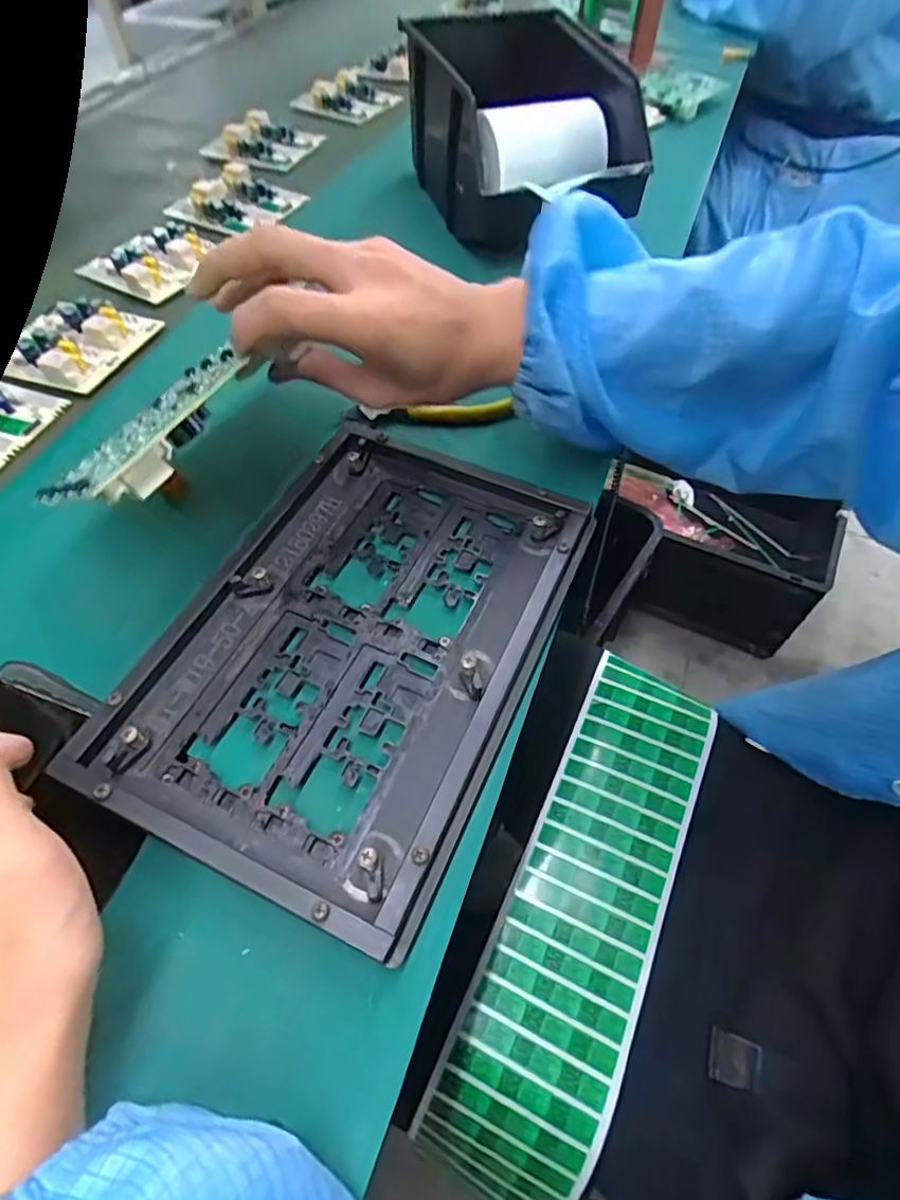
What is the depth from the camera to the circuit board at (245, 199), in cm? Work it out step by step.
Opposite edges: (165, 214), (308, 198)
True span across the view ≈ 13.5 cm
Span in the image = √((308 - 165)² + (214 - 198)²) = 144 px
Focal length ≈ 620 px
Depth = focal length × true span / span in the image = 620 × 13.5 / 144 = 58.1 cm
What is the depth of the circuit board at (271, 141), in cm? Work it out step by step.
Opposite edges: (201, 153), (325, 136)
True span across the view ≈ 13.2 cm
Span in the image = √((325 - 201)² + (153 - 136)²) = 125 px
Depth = focal length × true span / span in the image = 620 × 13.2 / 125 = 65.5 cm
